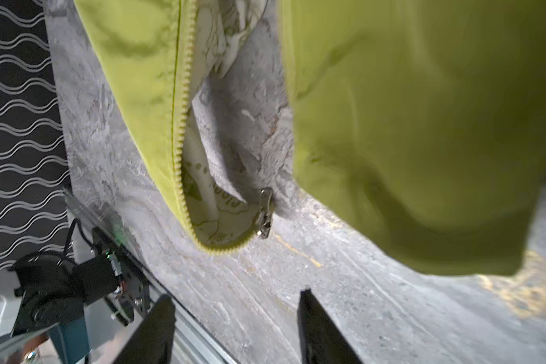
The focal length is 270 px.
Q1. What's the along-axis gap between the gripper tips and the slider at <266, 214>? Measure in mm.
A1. ~98 mm

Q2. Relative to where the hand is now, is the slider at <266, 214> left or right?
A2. right

